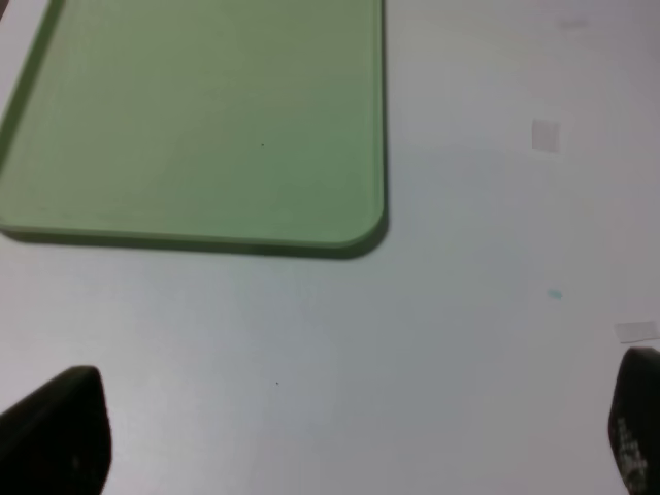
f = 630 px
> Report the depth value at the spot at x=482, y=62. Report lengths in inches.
approx. 20.1 in
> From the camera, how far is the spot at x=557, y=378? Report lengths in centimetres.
approx. 37.2 cm
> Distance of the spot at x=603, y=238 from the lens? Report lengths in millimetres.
approx. 426 mm
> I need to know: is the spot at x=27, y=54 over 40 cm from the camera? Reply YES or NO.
YES
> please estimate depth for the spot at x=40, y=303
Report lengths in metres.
approx. 0.378 m
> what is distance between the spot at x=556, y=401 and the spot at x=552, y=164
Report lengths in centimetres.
approx. 17.8 cm
